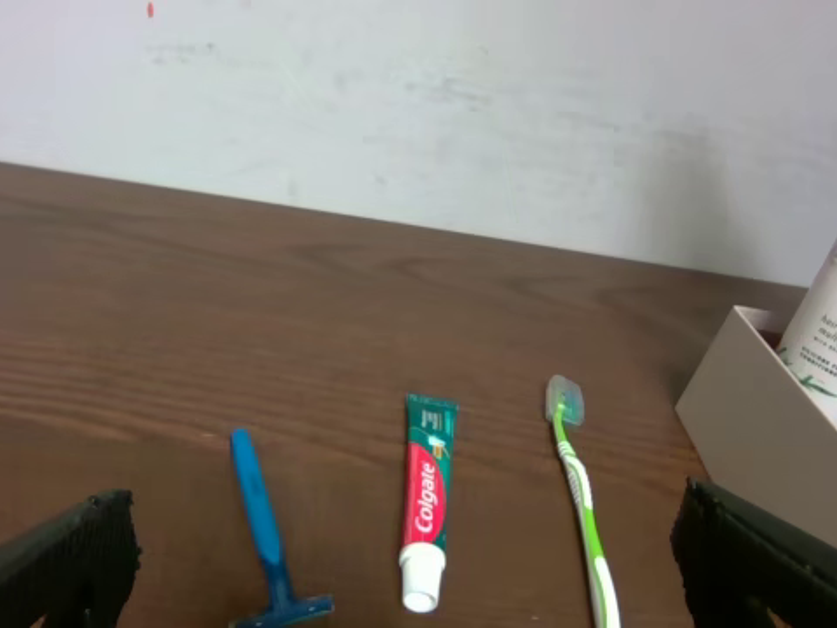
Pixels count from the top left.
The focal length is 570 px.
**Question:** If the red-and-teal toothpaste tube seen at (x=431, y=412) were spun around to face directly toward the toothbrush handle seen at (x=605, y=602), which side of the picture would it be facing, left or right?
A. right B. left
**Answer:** A

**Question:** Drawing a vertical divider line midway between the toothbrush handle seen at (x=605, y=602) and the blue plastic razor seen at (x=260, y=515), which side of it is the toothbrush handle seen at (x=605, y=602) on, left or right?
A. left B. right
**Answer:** B

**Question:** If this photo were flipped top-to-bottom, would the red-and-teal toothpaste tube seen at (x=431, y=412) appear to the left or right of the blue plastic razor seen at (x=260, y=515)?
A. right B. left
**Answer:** A

